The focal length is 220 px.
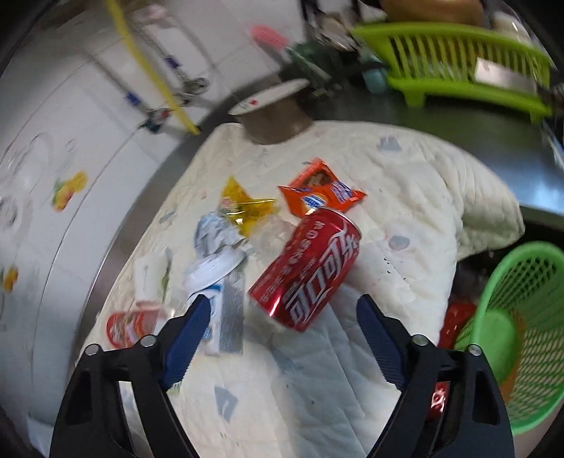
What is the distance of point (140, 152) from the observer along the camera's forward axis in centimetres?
38.4

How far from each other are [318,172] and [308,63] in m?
0.375

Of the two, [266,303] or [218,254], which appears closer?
[266,303]

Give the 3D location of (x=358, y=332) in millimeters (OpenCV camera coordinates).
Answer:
(71, 85, 177)

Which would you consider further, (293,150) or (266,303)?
(293,150)

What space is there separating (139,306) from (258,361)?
227 mm

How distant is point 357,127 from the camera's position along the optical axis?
1.098 feet

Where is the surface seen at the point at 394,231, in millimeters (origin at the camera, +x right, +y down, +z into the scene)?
(121, -9, 209)

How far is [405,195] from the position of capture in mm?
219

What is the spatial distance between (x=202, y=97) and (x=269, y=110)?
0.874 ft

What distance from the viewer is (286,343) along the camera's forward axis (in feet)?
0.672

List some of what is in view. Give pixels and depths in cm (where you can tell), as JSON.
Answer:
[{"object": "green basket", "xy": [529, 317]}, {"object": "red cola can", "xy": [307, 271], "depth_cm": 16.8}]

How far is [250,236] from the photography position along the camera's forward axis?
252 mm

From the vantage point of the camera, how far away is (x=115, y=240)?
0.353 metres

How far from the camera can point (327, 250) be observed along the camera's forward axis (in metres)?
0.171

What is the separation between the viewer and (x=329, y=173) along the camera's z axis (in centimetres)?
26.6

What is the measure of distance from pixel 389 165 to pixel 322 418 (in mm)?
304

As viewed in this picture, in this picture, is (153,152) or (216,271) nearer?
(216,271)
